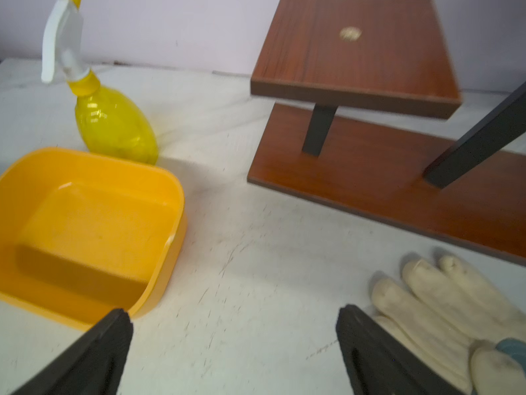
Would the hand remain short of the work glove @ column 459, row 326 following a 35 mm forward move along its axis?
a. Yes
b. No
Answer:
a. Yes
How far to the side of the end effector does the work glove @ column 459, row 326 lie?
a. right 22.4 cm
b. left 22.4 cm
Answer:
a. right 22.4 cm
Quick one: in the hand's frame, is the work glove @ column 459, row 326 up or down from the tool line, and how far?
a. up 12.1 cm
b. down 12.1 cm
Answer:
b. down 12.1 cm
